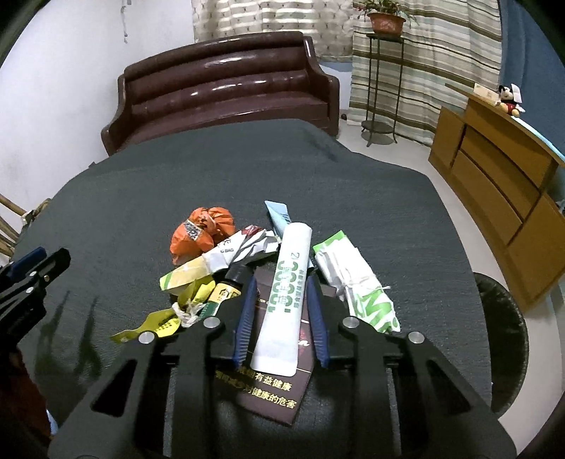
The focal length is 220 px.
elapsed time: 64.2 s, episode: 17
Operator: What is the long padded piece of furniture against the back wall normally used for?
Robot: It is normally used for sitting on.
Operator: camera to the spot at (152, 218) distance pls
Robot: 21.8cm.
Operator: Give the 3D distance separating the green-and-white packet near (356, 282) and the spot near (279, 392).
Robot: 7.9cm.
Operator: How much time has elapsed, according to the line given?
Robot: 64.2 s
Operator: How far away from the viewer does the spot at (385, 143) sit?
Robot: 157.1cm.
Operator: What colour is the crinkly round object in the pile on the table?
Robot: Orange
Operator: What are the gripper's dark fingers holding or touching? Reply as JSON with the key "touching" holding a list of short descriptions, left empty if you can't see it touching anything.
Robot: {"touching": ["white tube-like object with green lettering"]}
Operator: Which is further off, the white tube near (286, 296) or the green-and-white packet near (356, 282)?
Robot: The green-and-white packet.
